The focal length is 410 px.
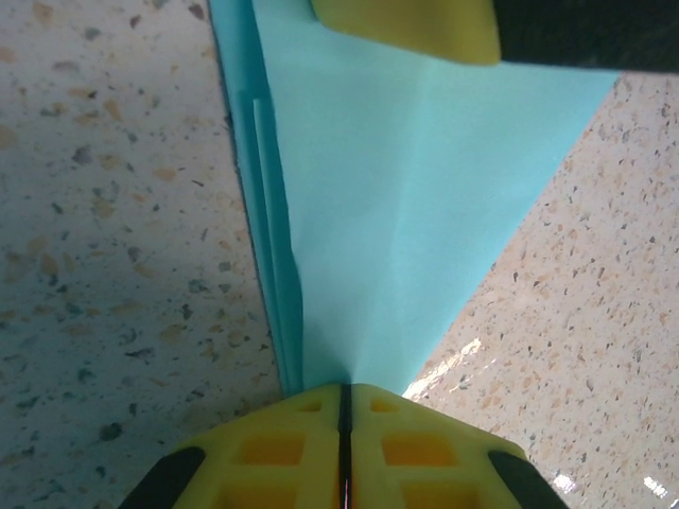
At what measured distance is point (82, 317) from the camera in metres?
0.068

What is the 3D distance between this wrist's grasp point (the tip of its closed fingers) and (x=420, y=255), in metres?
0.038

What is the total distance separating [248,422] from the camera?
0.233ft

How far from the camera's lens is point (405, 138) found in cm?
8.4

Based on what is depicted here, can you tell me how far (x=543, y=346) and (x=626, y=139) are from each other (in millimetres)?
65

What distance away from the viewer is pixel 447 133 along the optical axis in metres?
0.088

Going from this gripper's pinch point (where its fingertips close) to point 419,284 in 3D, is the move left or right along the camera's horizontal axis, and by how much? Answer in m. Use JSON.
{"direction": "right", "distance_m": 0.017}

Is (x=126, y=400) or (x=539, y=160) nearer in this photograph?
(x=126, y=400)

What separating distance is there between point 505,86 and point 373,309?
0.190 feet

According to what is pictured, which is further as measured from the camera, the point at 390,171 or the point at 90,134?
the point at 390,171

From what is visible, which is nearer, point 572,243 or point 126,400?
point 126,400

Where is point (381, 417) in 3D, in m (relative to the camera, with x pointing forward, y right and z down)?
(0.073, 0.007, 0.029)

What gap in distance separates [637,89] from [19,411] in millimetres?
162

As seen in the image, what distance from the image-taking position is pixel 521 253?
0.110m

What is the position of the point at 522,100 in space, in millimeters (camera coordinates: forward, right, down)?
(95, 42, -36)

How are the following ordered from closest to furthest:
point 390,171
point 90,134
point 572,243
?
point 90,134
point 390,171
point 572,243

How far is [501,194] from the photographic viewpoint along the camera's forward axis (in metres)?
0.100

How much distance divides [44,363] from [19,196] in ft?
0.089

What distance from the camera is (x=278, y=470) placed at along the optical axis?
58 millimetres

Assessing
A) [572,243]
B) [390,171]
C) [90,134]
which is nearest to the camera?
[90,134]

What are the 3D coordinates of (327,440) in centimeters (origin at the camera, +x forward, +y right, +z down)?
(6.5, -0.2, 3.0)

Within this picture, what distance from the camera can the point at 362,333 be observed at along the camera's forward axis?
9.1 centimetres

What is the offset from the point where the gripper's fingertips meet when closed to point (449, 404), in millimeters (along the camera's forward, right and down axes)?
(17, 28, 6)

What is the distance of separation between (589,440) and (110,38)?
0.590 feet

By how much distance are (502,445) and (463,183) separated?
0.055 m

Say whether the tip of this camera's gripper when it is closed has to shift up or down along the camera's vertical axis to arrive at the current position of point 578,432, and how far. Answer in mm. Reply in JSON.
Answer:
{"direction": "down", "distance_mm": 28}

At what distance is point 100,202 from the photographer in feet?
0.214
